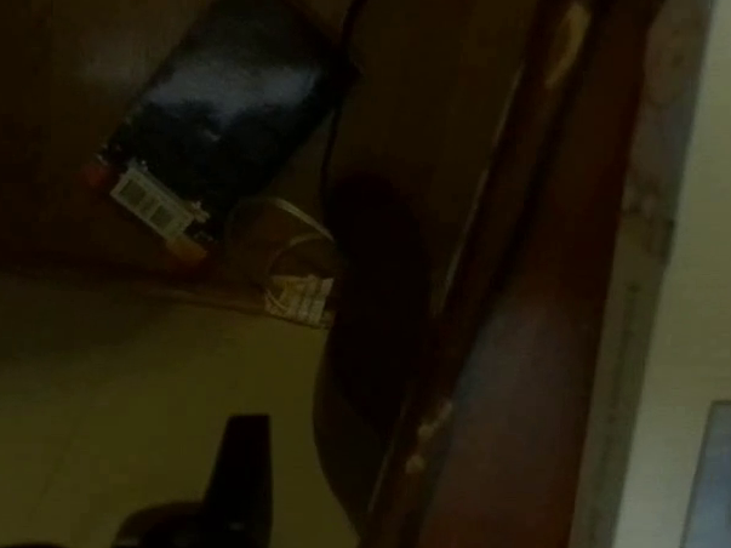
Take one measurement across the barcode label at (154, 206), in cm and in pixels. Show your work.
Physical size: about 5.9 cm
Opposite edges: (121, 177), (182, 230)
Size in the image = sqrt((182 - 121)^2 + (230 - 177)^2) = 81 px
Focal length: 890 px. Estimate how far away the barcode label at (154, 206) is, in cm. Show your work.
Depth = focal length * physical size / size in the image = 890 * 5.9 / 81 = 64.8 cm
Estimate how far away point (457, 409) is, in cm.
17.3
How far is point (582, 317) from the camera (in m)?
0.165
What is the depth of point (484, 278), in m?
0.164
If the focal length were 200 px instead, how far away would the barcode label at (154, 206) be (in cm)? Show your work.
Depth = focal length * physical size / size in the image = 200 * 5.9 / 81 = 14.6 cm
